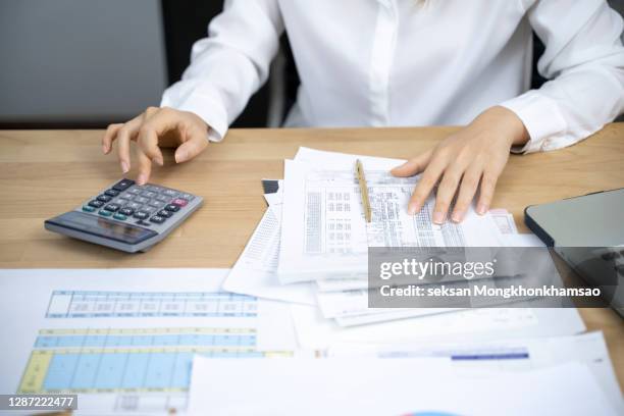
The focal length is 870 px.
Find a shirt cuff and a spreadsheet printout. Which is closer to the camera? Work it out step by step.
Shirt cuff: pixel (205, 113), depth ≈ 101.5 cm
Spreadsheet printout: pixel (344, 223), depth ≈ 83.4 cm
Compare the depths: 83.4 < 101.5
Closer: spreadsheet printout
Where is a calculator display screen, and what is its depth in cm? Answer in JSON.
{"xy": [103, 227], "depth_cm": 82.7}
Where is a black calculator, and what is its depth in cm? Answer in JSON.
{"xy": [126, 216], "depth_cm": 84.3}
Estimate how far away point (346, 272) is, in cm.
77.0
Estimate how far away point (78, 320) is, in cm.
75.2
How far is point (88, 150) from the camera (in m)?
0.995
